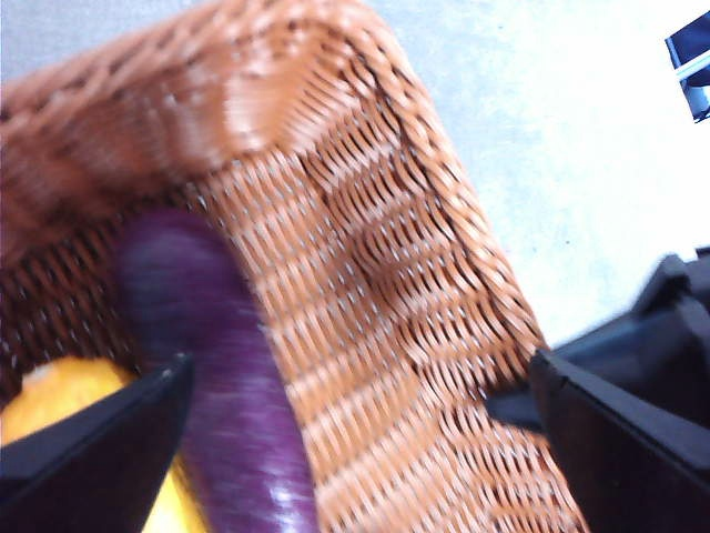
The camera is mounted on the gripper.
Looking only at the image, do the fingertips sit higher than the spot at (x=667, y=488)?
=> Yes.
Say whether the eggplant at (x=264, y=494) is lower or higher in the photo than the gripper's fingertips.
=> In the photo, the eggplant at (x=264, y=494) appears lower than the gripper's fingertips.
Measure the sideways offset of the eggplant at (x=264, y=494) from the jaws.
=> About 0.5 inches left.
